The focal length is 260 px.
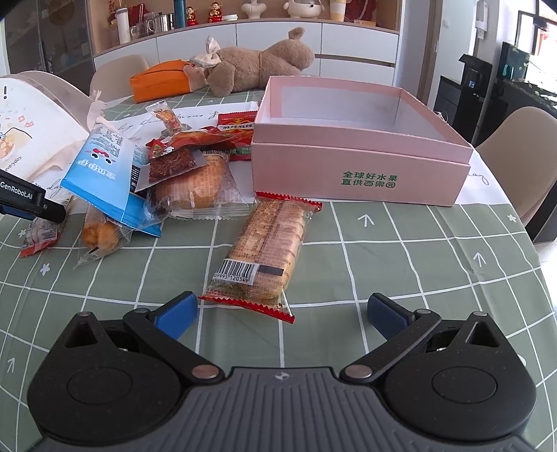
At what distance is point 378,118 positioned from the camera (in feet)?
1.15

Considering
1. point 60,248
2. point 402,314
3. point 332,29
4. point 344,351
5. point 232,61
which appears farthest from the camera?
point 332,29

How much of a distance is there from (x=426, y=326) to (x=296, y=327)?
0.09 m

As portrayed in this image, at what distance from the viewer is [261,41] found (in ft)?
3.35

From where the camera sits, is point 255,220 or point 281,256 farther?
point 255,220

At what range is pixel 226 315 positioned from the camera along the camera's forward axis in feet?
0.49

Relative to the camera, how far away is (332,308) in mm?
153

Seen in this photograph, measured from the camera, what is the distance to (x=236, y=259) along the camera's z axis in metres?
0.15

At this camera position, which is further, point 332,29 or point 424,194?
point 332,29

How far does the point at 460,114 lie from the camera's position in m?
1.58

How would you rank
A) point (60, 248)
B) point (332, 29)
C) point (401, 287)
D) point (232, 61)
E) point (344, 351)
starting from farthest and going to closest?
point (332, 29) → point (232, 61) → point (60, 248) → point (401, 287) → point (344, 351)

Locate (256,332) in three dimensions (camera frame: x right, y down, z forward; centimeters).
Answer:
(-1.4, 5.7, 14.2)

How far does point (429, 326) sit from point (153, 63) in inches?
59.76

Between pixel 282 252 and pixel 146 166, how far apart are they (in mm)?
161

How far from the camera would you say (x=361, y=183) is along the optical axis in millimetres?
215

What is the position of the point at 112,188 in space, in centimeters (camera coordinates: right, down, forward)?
(-12.7, -3.3, 16.4)

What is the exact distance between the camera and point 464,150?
18.1 cm

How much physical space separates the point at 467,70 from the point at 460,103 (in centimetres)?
37.0

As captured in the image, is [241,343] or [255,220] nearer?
[241,343]

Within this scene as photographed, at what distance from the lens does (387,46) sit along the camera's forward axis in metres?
1.02

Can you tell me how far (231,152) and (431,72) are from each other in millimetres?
3163

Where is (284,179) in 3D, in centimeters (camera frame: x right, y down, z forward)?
(0.3, -4.5, 21.3)

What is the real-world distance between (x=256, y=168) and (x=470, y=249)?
0.20 meters
